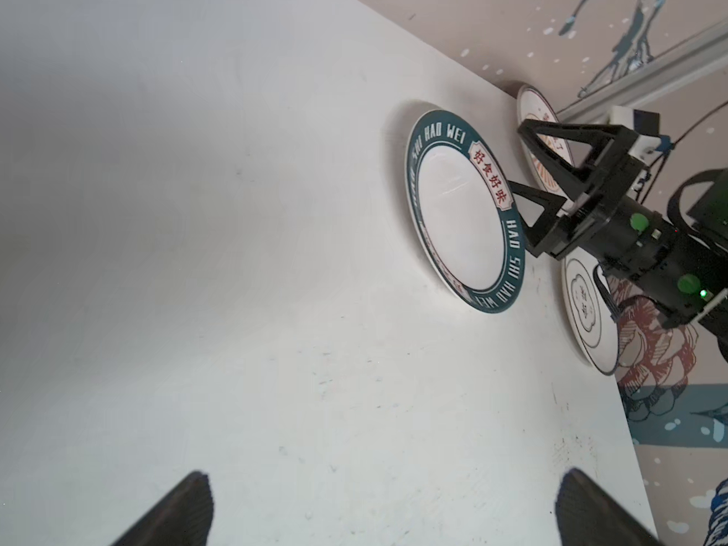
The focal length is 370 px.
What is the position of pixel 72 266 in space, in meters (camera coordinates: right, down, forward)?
(-0.115, -0.002, 0.154)

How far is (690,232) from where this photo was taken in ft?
1.001

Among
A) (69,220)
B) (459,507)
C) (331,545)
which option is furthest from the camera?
(459,507)

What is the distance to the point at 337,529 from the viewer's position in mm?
198

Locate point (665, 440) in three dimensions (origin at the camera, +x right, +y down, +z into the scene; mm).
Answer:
(465, 242, 550)

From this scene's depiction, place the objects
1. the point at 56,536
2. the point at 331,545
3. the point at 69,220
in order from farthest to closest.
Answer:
the point at 331,545
the point at 69,220
the point at 56,536

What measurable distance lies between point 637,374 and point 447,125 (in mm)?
507

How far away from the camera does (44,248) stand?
0.150 metres

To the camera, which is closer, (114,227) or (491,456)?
(114,227)

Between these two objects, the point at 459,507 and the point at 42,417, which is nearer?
the point at 42,417

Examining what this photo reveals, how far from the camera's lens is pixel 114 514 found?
0.144m

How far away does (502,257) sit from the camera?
378 mm

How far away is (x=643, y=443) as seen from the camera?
57.2 centimetres

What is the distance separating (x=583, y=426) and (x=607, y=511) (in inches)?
17.00

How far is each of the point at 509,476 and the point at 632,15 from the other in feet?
1.690

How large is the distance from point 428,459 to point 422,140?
0.238 meters

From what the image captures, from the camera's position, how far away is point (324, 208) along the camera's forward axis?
0.245m

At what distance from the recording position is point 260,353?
194 millimetres

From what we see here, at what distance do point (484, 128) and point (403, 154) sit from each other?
175 millimetres

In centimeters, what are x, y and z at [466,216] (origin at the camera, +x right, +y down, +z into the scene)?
(10.0, -5.1, 35.8)

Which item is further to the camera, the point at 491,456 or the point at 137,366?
the point at 491,456

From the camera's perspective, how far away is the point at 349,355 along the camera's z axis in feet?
0.758
